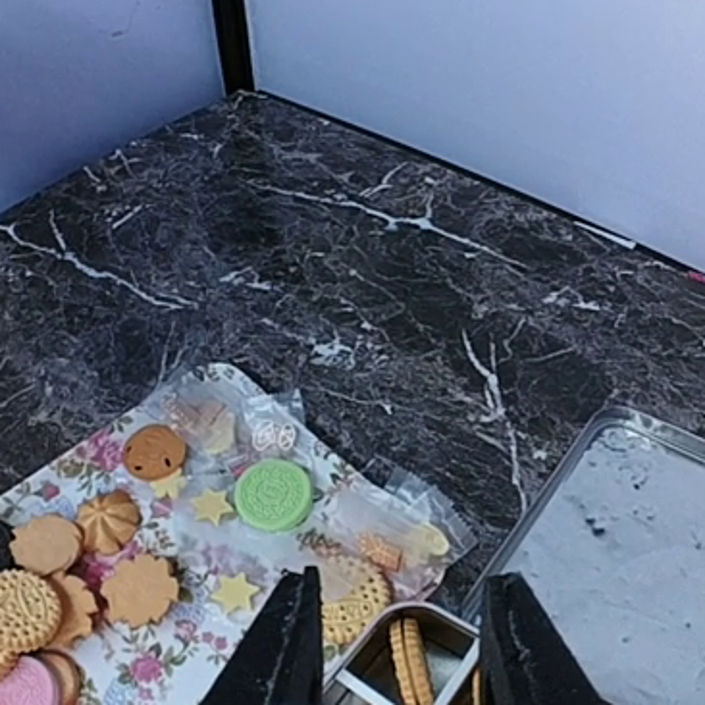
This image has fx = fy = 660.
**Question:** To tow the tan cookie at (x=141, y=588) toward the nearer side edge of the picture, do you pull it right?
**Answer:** no

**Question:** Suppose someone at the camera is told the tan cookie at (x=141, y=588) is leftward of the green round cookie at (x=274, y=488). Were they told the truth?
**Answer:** yes

